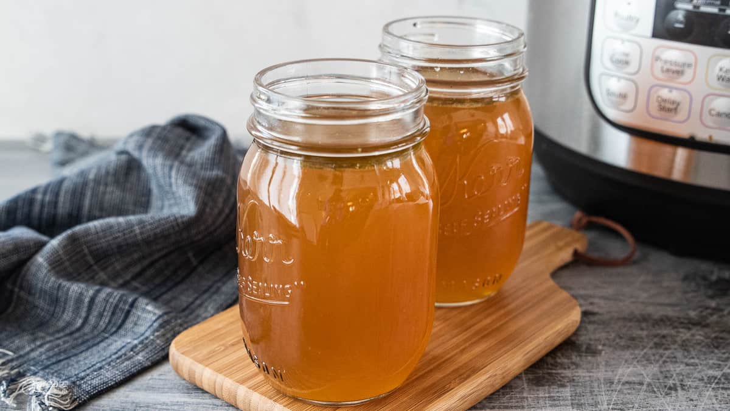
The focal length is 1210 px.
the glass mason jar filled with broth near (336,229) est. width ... 7.6 cm.
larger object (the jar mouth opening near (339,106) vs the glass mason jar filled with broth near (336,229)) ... The glass mason jar filled with broth.
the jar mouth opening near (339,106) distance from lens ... 45.3 cm.
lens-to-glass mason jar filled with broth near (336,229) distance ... 45.8 cm.
